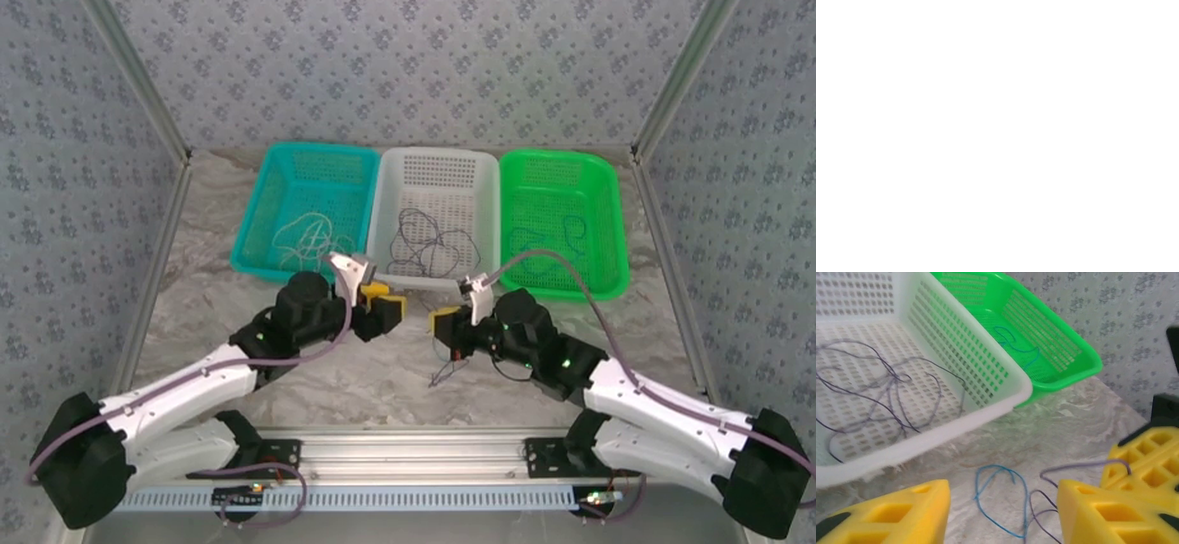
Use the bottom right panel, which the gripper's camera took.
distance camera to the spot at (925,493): 7.7 cm
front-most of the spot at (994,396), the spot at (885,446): the spot at (885,446)
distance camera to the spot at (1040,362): 54.0 cm
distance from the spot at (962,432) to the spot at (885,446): 12.4 cm
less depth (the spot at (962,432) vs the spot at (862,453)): the spot at (962,432)
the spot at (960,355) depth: 36.2 cm
